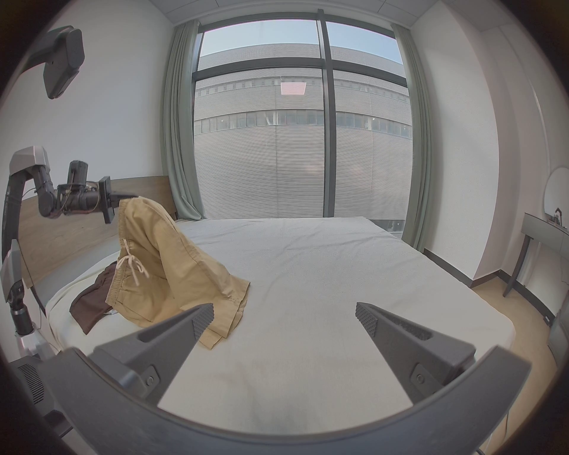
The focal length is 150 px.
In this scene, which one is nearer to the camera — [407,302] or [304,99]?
[407,302]

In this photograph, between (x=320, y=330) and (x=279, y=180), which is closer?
(x=320, y=330)

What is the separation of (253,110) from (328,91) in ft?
2.439

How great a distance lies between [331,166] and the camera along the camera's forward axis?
1.336 metres

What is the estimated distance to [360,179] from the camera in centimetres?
137.9

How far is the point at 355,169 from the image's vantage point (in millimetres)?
1354

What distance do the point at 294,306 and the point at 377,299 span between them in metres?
0.273

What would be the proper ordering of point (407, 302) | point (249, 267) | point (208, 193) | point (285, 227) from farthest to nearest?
point (208, 193) → point (285, 227) → point (249, 267) → point (407, 302)

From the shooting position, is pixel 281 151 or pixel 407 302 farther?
pixel 281 151

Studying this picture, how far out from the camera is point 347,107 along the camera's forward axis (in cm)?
118.3

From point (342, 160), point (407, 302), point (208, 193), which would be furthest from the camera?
point (208, 193)

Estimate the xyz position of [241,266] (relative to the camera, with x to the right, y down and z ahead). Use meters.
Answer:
(-0.186, 0.168, 0.653)

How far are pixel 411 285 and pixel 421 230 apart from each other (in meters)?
1.328

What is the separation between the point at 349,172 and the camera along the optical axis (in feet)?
4.478

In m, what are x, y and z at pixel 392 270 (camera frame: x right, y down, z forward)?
(0.471, 0.182, 0.567)

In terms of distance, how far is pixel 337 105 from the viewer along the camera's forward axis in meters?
1.180

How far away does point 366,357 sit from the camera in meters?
0.253

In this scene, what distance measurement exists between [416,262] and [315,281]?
53.8cm

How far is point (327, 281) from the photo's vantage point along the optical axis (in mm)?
541

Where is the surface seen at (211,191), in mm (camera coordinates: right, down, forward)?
(-747, -379, 1491)

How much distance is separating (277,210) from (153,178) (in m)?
1.256

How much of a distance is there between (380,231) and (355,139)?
903 millimetres

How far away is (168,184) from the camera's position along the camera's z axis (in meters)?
1.318
